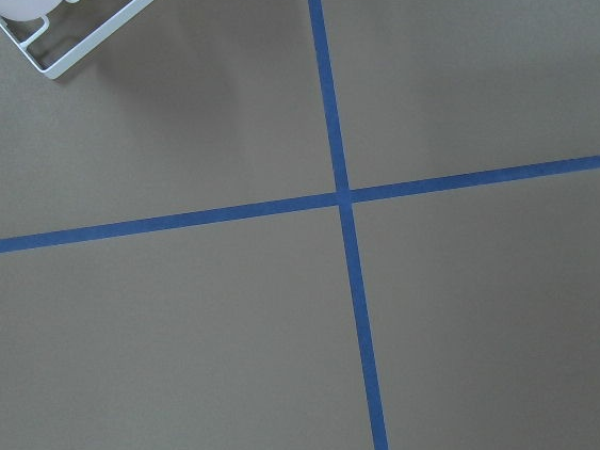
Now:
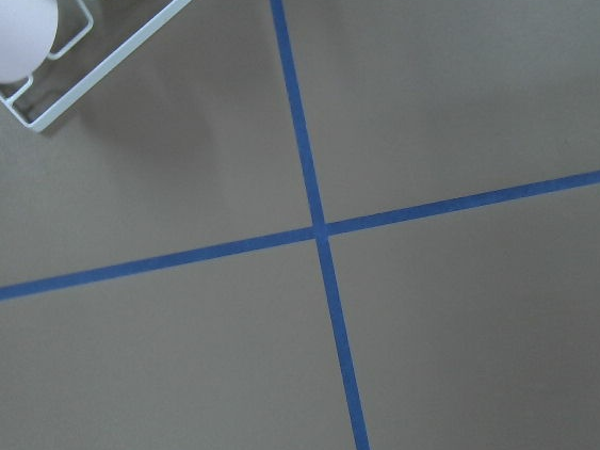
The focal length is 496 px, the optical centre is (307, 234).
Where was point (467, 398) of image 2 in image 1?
[486, 376]
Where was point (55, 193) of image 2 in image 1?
[69, 144]
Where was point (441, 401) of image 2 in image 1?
[460, 378]
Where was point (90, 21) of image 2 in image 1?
out of view
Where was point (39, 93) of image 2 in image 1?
[55, 39]
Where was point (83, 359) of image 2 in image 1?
[92, 318]
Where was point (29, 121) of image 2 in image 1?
[43, 67]
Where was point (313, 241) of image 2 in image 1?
[336, 207]
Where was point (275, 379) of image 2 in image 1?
[290, 347]
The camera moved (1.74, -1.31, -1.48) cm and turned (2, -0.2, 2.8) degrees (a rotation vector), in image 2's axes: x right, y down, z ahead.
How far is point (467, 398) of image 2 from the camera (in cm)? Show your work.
Same point in image 1: (486, 376)
Lens distortion: small
Without the rotation = (486, 376) rotated by (-2, 0.2, -2.8) degrees = (497, 386)
Parallax in x = 497 - 467 = 30 px
Pixels from centre = 497 - 307 = 190 px
Depth = (focal length × move right - pixels from centre × move ahead) / parallax = (496 × 1.74 - 190 × (-1.48)) / 30 = (863.04 - (-281.2)) / 30 = 1144.24 / 30 = 38.1 cm
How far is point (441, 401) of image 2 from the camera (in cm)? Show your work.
Same point in image 1: (460, 378)
Lens distortion: small
Without the rotation = (460, 378) rotated by (-2, 0.2, -2.8) degrees = (471, 389)
Parallax in x = 471 - 441 = 30 px
Pixels from centre = 471 - 307 = 164 px
Depth = (focal length × move right - pixels from centre × move ahead) / parallax = (496 × 1.74 - 164 × (-1.48)) / 30 = (863.04 - (-242.72)) / 30 = 1105.76 / 30 = 36.9 cm
